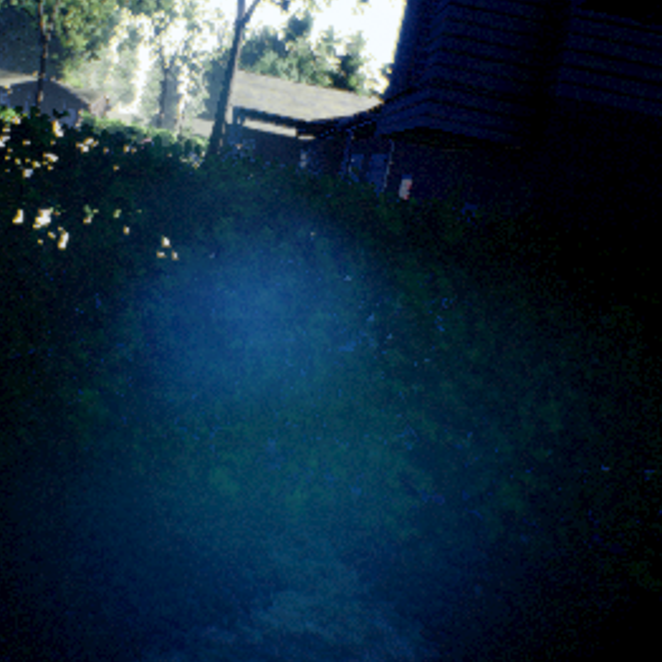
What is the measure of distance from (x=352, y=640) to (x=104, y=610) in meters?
1.29

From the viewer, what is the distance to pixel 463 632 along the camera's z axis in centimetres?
484

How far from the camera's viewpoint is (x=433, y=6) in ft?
31.9

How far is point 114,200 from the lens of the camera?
4.91 m

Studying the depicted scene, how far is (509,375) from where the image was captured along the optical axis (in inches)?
207

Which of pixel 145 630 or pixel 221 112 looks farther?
pixel 221 112

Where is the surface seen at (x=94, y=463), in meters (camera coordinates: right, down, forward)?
(-1.61, 0.85, 5.52)

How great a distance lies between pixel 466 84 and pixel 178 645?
6571mm

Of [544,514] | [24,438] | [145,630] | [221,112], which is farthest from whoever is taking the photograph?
[221,112]

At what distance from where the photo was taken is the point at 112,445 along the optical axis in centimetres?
537

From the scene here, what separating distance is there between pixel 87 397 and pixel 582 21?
6.23 meters

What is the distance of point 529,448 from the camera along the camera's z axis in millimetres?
5127

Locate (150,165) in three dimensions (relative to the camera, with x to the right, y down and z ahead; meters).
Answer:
(-1.15, -1.05, 4.91)

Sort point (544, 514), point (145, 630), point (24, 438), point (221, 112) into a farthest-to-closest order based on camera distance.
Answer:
1. point (221, 112)
2. point (544, 514)
3. point (24, 438)
4. point (145, 630)

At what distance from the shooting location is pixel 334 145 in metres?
39.4

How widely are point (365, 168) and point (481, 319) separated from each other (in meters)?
18.4

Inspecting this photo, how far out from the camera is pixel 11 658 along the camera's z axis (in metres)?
3.63

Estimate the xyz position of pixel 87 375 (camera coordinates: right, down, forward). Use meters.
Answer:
(-1.52, 0.25, 4.97)

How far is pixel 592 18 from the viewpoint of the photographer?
810cm

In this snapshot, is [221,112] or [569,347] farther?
[221,112]

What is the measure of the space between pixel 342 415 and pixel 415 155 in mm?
10949

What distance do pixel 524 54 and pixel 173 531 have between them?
6.32 metres
